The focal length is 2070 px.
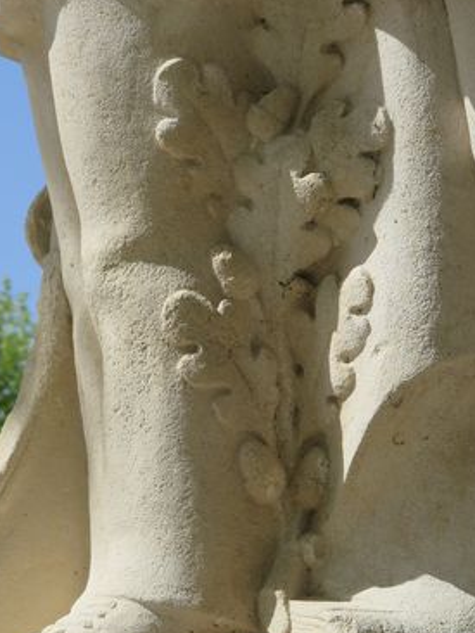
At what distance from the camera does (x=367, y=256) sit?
116 inches

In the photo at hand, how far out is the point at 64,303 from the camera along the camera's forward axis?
3.33m

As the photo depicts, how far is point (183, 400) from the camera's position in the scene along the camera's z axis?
2.96 meters

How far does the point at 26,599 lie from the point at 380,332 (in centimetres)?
85

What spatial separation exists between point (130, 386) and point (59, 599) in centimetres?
52

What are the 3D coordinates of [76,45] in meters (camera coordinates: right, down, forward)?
(-0.24, -0.40, 3.03)

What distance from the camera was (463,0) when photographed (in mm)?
2901

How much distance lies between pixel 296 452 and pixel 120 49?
64 cm

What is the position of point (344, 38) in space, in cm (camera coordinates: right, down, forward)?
(16, -41, 303)

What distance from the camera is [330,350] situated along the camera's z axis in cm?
297

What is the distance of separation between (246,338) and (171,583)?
375 mm

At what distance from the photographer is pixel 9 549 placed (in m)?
3.35

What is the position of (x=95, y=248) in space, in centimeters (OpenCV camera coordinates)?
(-21, -10, 304)

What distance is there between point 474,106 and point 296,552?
682mm

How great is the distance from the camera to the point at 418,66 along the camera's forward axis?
2922 millimetres

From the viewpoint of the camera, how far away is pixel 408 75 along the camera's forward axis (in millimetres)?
2926

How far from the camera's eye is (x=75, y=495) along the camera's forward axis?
3328 mm

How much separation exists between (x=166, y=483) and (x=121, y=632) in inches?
8.9
